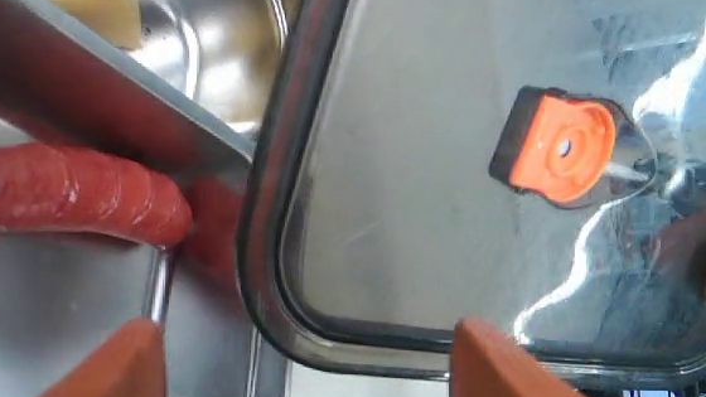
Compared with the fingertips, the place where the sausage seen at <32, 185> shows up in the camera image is higher.
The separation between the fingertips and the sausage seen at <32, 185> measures 12 cm.
